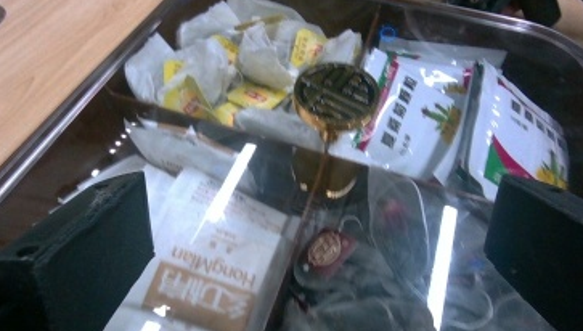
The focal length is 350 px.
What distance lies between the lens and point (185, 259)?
0.149 m

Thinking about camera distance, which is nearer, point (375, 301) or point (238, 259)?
point (375, 301)

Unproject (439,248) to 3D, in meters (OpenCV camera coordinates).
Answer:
(0.061, 0.034, 0.143)

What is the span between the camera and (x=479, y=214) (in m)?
0.149

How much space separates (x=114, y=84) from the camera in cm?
18.3

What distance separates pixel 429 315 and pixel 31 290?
0.409 feet

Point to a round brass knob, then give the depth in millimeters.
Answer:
[336, 95], 130 millimeters

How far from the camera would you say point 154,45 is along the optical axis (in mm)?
202

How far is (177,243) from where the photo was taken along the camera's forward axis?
0.151 m

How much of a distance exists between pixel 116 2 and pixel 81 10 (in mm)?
32

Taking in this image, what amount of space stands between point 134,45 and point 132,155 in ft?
0.203

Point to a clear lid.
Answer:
(428,301)

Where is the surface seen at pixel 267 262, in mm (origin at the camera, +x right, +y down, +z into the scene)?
(-11, 45, 159)

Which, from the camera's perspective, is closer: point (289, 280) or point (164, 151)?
point (289, 280)

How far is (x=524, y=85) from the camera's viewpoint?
8.63 inches

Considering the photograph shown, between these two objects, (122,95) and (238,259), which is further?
(122,95)

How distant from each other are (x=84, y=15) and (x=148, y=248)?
31.5 centimetres

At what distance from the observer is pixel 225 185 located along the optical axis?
17.2 centimetres

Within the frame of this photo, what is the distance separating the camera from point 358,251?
0.143 m
